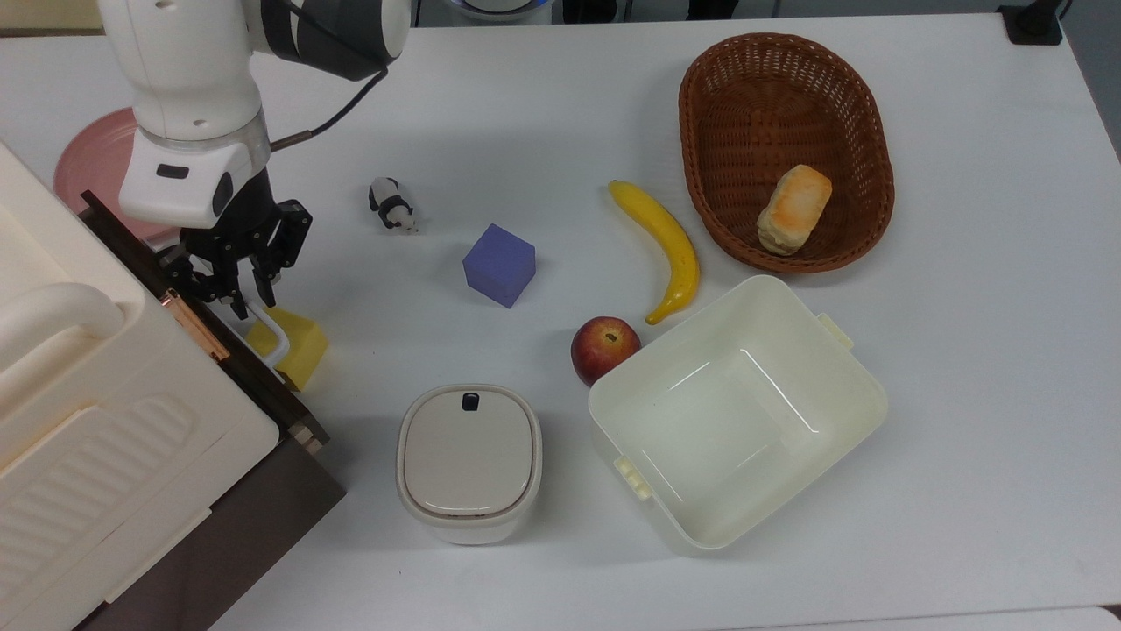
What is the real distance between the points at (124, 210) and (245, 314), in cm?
20.4
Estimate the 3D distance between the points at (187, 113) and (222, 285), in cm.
20.4
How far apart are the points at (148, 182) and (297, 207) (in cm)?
17.1
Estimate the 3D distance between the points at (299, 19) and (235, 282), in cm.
25.6
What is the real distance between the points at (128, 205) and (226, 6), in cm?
15.3
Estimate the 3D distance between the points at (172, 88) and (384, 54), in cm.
14.7
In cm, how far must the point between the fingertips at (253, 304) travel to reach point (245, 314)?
1.8
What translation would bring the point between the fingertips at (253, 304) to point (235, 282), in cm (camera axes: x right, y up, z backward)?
0.4, 1.9, 5.1
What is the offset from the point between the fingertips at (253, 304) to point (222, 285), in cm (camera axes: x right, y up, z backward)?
-0.7, 1.6, 5.3
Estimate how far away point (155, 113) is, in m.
0.535
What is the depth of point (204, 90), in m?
0.523
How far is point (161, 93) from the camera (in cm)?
51.8
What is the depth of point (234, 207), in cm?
61.2
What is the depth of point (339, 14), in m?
0.542
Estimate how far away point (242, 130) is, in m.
0.563
